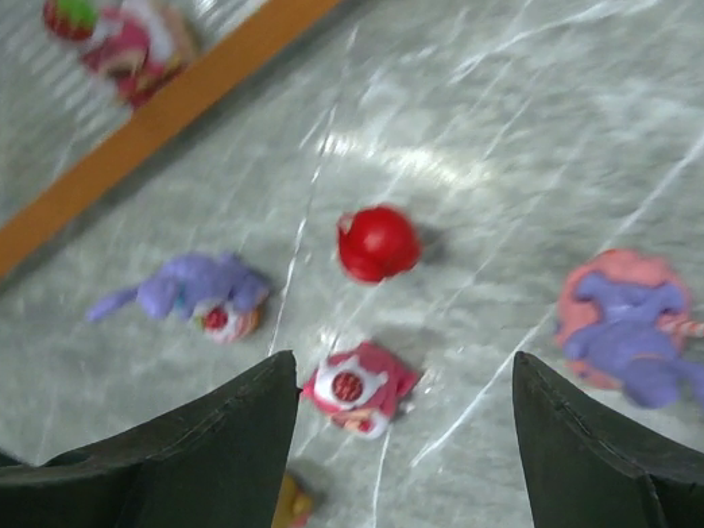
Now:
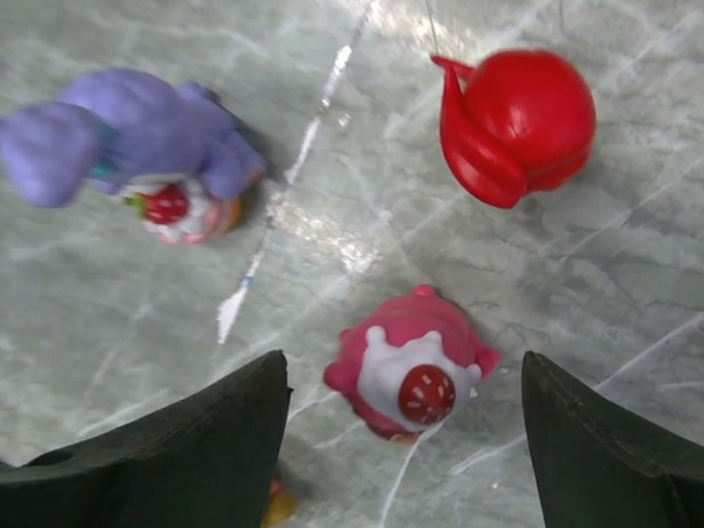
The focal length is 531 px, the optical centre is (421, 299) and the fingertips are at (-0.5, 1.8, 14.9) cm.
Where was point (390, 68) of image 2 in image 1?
[328, 223]
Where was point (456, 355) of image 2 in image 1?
[370, 367]
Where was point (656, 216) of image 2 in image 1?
[490, 274]
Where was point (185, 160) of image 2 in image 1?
[220, 291]
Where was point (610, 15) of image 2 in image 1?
[433, 175]
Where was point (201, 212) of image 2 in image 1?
[234, 320]
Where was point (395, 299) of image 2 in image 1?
[348, 351]
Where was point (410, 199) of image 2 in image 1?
[352, 292]
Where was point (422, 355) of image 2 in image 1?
[344, 367]
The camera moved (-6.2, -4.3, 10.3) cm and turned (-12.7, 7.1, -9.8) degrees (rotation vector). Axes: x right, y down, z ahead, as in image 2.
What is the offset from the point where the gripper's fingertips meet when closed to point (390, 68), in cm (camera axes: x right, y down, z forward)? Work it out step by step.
Match in image 1: (328, 223)
Lens distortion: small
Corrected for the turn = (328, 223) rotated by (12.7, -7.1, 9.8) degrees = (277, 70)
Parallax in x = 277 − 390 = -113 px
Pixels from centre = 277 − 421 = -144 px
Depth = (focal length × move right − pixels from centre × move ahead) ÷ parallax = (531 × (-6.2) − (-144) × 10.3) ÷ (-113) = (-3292.2 − (-1483.2)) ÷ (-113) = -1809 ÷ (-113) = 16.0 cm
Right of the camera = (x − centre x) × depth ÷ focal length = (390 − 421) × 16.0 ÷ 531 = -0.9 cm
Down from the camera = (y − centre y) × depth ÷ focal length = (68 − 299) × 16.0 ÷ 531 = -7.0 cm
From the fingertips = (right, down, depth) − fingertips = (-0.9, -7.0, 16.0) − (-0.5, 1.8, 14.9) = (-0.4, -8.8, 1.1) cm
Would closing now pinch that exact spot? no
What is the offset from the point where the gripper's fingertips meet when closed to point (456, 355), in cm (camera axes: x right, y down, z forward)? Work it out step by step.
Match in image 1: (370, 367)
Lens distortion: small
Corrected for the turn = (370, 367) rotated by (12.7, -7.1, 9.8) degrees = (302, 234)
Parallax in x = 302 − 456 = -154 px
Pixels from centre = 302 − 421 = -119 px
Depth = (focal length × move right − pixels from centre × move ahead) ÷ parallax = (531 × (-6.2) − (-119) × 10.3) ÷ (-154) = (-3292.2 − (-1225.7)) ÷ (-154) = -2066.5 ÷ (-154) = 13.4 cm
Right of the camera = (x − centre x) × depth ÷ focal length = (456 − 421) × 13.4 ÷ 531 = 0.9 cm
Down from the camera = (y − centre y) × depth ÷ focal length = (355 − 299) × 13.4 ÷ 531 = 1.4 cm
From the fingertips = (right, down, depth) − fingertips = (0.9, 1.4, 13.4) − (-0.5, 1.8, 14.9) = (1.4, -0.4, -1.5) cm
Would closing now pinch that exact spot? maybe
